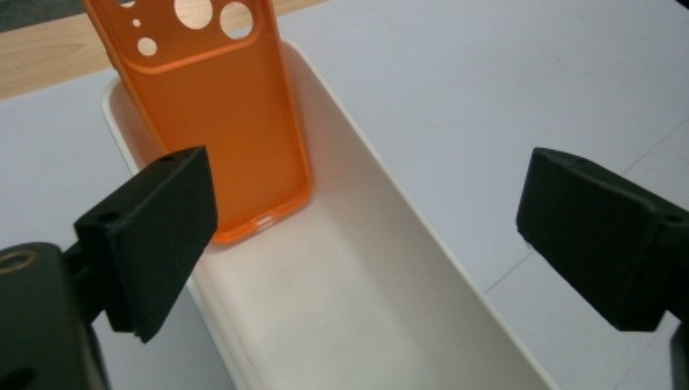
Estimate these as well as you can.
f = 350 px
Guess how far point <286, 255> is from the lens. Reply in plain English.
It's roughly 22.7 cm from the lens.
Depth estimate for point <325, 255>, please. Reply in plain English.
23.1 cm from the camera.
Of point <2, 236> and point <247, 60>, is the latter farther from the camera?
No.
